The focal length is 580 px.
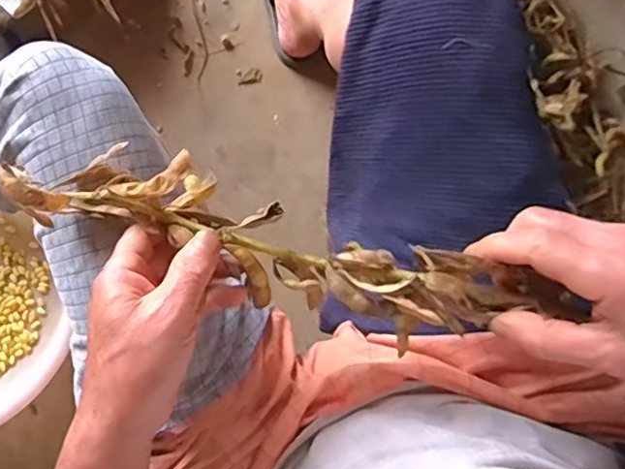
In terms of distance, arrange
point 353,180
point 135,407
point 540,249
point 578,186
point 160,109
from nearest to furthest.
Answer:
point 135,407, point 540,249, point 353,180, point 160,109, point 578,186

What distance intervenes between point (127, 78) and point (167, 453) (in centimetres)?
62.1

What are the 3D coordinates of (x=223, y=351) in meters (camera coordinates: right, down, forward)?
(-0.068, 0.084, 0.422)

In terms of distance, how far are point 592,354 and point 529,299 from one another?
46mm

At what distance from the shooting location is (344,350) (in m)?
0.482

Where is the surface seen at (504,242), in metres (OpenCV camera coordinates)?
(0.107, 0.004, 0.373)

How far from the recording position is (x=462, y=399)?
0.441 metres

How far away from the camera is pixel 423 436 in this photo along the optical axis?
0.404 metres

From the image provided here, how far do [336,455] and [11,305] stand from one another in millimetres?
546

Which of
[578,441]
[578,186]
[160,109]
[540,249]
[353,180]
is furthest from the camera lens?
[578,186]

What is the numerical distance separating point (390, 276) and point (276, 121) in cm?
53.8

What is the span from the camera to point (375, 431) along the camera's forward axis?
0.410 metres

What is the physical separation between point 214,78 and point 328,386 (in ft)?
1.927

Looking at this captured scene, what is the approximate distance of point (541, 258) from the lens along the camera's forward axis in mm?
361

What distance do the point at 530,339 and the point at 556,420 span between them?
10.4 cm

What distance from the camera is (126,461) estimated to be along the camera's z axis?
1.012ft

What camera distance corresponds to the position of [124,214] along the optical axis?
371mm

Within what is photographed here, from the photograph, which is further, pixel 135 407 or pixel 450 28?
pixel 450 28

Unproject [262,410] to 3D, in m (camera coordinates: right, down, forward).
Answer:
(-0.040, 0.127, 0.430)

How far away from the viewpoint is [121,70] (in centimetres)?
83.7

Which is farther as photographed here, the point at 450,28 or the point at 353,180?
the point at 353,180

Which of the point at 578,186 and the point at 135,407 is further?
the point at 578,186

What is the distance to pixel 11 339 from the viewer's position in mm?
729
